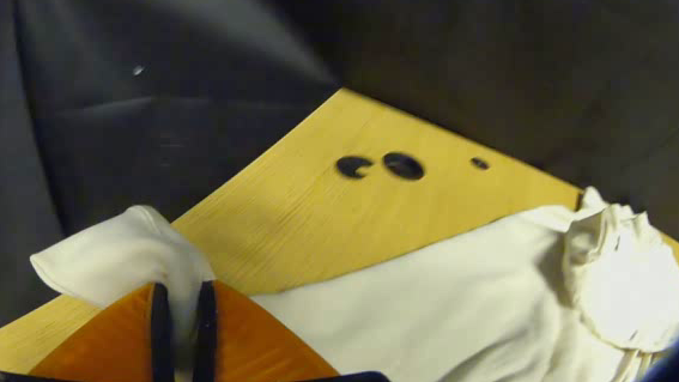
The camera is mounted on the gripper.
<question>How far is point (x=176, y=133) from me, looking through this camera (cm)?</question>
<answer>54.2cm from the camera.</answer>
<question>depth from camera for point (x=363, y=128)
Answer in cm.</question>
<answer>51.3cm, roughly.</answer>
<question>What's the depth of point (x=108, y=13) in this frame (cm)?</question>
<answer>I'd estimate 35.7cm.</answer>
<question>i need the depth for point (x=102, y=380)
Answer in cm.</question>
<answer>That's 7.2cm.</answer>
